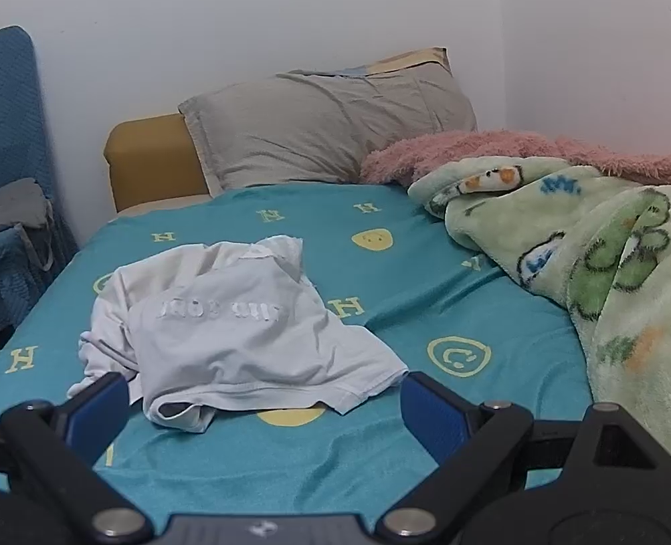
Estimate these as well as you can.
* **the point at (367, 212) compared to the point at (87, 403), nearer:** the point at (87, 403)
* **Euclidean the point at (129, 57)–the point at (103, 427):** 123 cm
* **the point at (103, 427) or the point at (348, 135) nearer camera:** the point at (103, 427)
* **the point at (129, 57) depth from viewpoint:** 109 cm
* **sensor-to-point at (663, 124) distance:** 77 cm
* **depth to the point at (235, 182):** 103 cm
